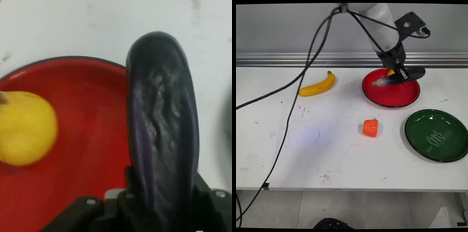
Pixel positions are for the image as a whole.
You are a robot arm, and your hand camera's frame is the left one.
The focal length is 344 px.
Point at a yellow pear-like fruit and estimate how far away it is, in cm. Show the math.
Position in the image: (15, 128)
Opposite edges: (11, 164), (13, 91)
Apparent size = sqrt((13 - 11)^2 + (164 - 91)^2) = 73 px
Actual size: about 6.9 cm
Depth = focal length * actual size / apparent size = 344 * 6.9 / 73 = 32.5 cm
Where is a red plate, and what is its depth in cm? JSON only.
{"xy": [86, 174], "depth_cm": 35.1}
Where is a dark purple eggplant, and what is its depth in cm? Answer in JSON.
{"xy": [162, 128], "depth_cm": 14.9}
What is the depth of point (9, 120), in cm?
31.2
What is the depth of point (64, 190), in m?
0.350
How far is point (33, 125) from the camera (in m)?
0.321
